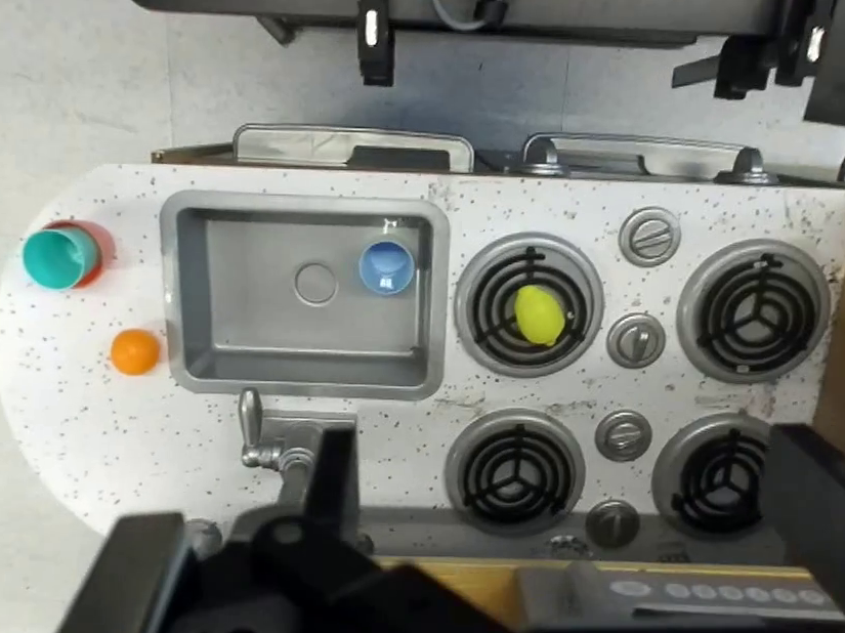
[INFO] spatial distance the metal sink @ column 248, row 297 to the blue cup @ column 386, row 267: 15.8 cm
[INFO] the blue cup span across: 4.9 cm
